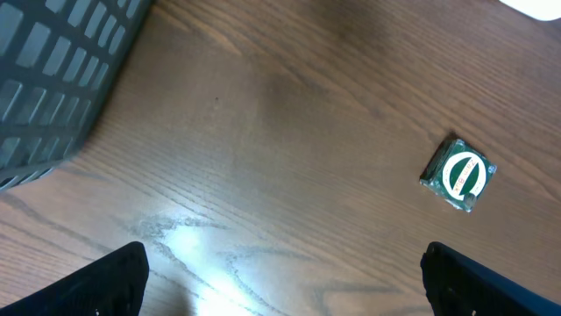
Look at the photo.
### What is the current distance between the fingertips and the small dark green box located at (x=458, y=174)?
30.9 cm.

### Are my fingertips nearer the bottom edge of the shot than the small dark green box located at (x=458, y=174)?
Yes.

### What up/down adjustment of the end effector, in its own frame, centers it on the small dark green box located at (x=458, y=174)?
8.7 cm down.

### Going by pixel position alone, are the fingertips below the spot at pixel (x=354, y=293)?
No.

